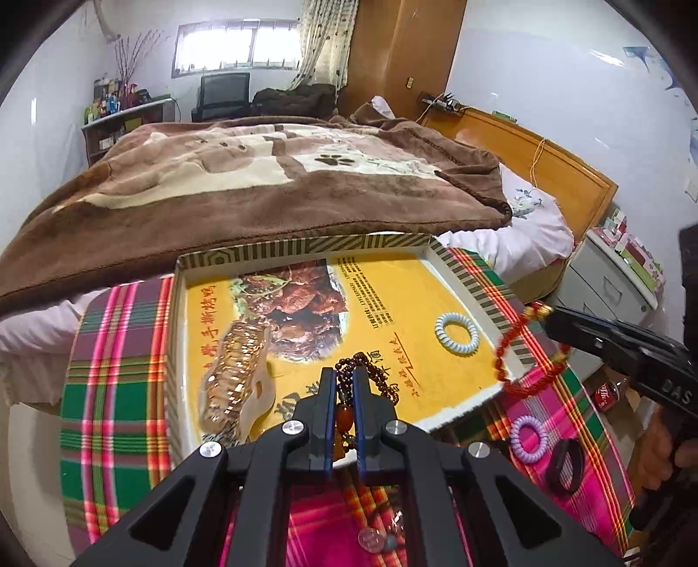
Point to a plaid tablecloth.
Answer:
(114, 380)

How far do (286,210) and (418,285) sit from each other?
1.038ft

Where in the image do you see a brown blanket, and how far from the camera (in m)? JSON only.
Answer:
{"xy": [262, 175], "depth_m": 0.606}

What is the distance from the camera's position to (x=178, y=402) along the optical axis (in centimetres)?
16.6

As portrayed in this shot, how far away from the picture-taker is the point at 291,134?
3.526 ft

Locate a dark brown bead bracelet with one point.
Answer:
(374, 375)

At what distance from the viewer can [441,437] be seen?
0.196 m

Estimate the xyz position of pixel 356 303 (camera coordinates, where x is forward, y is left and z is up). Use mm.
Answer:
(282, -11, 2)

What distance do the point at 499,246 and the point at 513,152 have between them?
3.478 ft

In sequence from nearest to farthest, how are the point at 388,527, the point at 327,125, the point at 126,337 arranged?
the point at 388,527
the point at 126,337
the point at 327,125

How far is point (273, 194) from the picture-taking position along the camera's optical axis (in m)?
0.525

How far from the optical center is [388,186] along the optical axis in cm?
71.7

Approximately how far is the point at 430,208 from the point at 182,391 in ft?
2.255

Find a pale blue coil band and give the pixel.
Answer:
(457, 334)

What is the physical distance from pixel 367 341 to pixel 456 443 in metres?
0.126

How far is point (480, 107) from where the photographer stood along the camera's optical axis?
127.2cm

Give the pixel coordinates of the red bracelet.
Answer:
[519,349]

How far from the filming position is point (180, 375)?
18.6cm

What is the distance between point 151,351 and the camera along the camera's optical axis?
200 millimetres

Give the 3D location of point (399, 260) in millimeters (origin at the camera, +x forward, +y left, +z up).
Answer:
(355, -72, 61)

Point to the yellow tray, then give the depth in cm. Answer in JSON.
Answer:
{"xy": [393, 284], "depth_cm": 31.6}

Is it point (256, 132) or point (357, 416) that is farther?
point (256, 132)

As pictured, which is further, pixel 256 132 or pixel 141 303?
pixel 256 132
